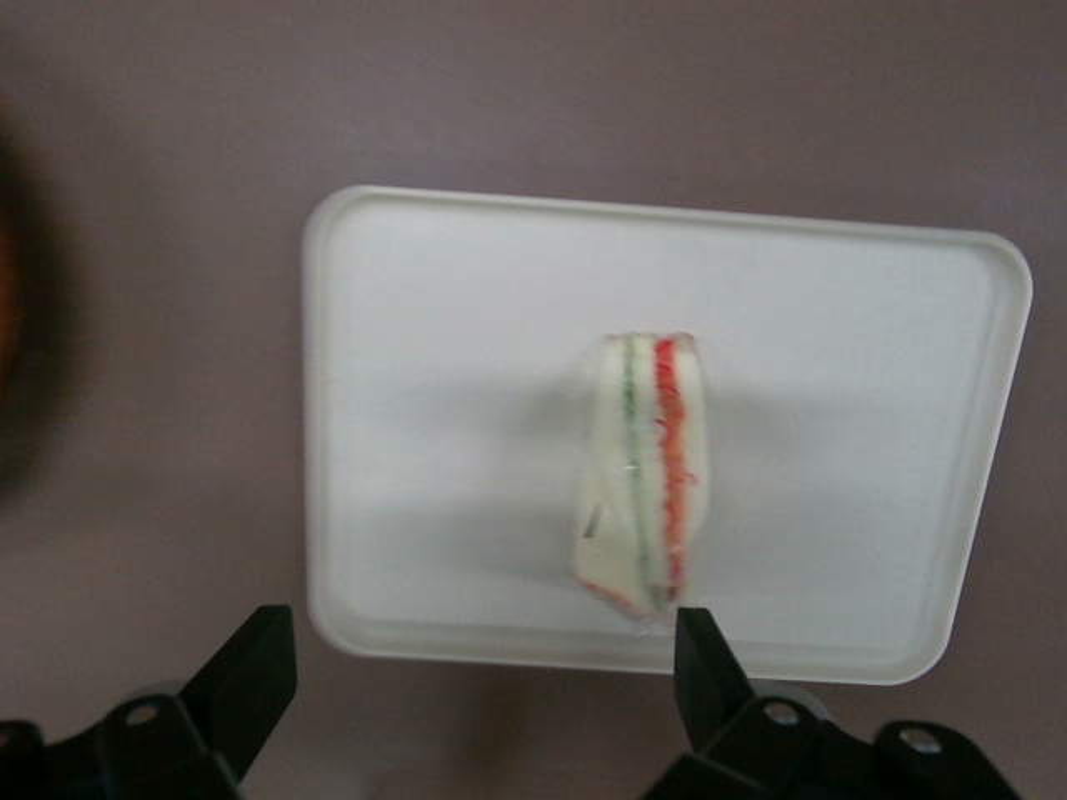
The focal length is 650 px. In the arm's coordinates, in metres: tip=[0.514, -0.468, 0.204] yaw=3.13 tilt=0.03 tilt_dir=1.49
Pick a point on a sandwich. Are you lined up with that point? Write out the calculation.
Sandwich: at (642, 484)
Spot straight below the gripper: (514, 431)
Gap right in the picture ≈ 0.065 m
Gap up in the picture ≈ -0.018 m
Picture right, in the arm's axes = (cos(yaw), sin(yaw)) = (cos(3.13), sin(3.13)) = (-1.000, 0.012)
Picture up, in the arm's axes = (-sin(yaw), cos(yaw)) = (-0.012, -1.000)
Move = gap right · picture right + gap up · picture up = 0.065 · (-1.000, 0.012) + (-0.018) · (-0.012, -1.000) = (-0.065, 0.019) m
Goal = tip + move = (0.514, -0.468) + (-0.065, 0.019) = (0.449, -0.449) m
Length of the move = √((-0.065)² + 0.019²) = 0.068 m
Lined up (within 0.02 m)? 0.068 ≥ 0.02, so no
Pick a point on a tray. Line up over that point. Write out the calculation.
Tray: at (434, 417)
Spot straight below the gripper: (514, 431)
Gap right in the picture ≈ -0.044 m
Gap up in the picture ≈ 0.008 m
Picture right, in the arm's axes = (cos(yaw), sin(yaw)) = (cos(3.13), sin(3.13)) = (-1.000, 0.012)
Picture up, in the arm's axes = (-sin(yaw), cos(yaw)) = (-0.012, -1.000)
Move = gap right · picture right + gap up · picture up = -0.044 · (-1.000, 0.012) + 0.008 · (-0.012, -1.000) = (0.044, -0.009) m
Goal = tip + move = (0.514, -0.468) + (0.044, -0.009) = (0.558, -0.477) m
Length of the move = √(0.044² + (-0.009)²) = 0.045 m
Lined up before moving (within 0.02 m)? 0.045 ≥ 0.02, so no
